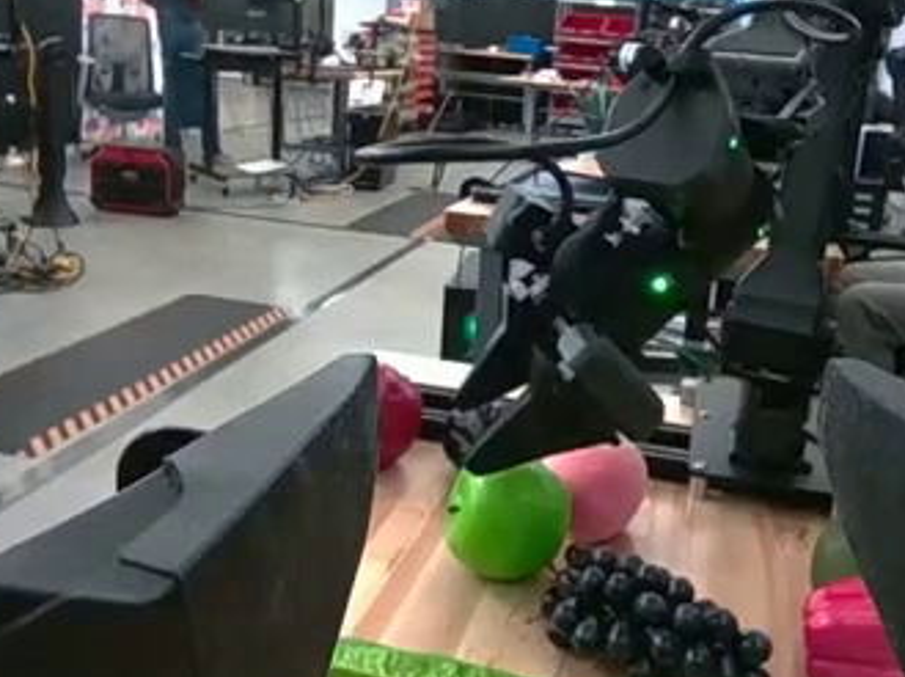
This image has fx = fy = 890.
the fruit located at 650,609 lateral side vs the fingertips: Right
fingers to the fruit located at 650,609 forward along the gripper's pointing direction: 28.7 centimeters
